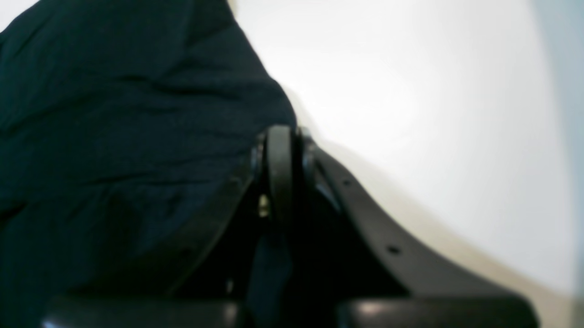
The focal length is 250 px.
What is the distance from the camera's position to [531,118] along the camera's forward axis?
120mm

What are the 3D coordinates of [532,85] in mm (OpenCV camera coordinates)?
(119, -39, 122)

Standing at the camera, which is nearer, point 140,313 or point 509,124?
point 140,313

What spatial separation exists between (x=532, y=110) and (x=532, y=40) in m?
0.037

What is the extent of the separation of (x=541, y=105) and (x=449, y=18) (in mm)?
64

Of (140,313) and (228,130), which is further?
(228,130)

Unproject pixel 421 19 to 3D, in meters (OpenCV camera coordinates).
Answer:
(0.071, -0.080, 0.137)

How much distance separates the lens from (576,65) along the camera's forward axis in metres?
0.118

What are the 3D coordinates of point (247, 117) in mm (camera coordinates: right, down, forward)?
(-25, -26, 139)

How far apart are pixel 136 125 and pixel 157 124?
0.045 feet

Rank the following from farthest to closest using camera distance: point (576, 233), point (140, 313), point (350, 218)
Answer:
point (576, 233) > point (350, 218) > point (140, 313)

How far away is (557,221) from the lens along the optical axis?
111 mm

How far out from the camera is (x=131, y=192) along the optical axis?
13.9 centimetres

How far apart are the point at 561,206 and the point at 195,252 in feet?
0.508

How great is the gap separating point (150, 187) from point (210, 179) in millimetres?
34

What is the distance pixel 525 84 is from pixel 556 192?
0.177 ft

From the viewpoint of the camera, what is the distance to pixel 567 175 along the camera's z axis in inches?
4.46

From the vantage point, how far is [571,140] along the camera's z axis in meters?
0.115

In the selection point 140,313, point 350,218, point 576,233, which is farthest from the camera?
point 576,233

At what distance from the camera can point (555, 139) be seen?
0.117 meters

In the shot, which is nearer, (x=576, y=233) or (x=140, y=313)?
(x=140, y=313)

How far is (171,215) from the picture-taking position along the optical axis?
0.136 m

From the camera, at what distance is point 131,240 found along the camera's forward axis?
0.135 meters
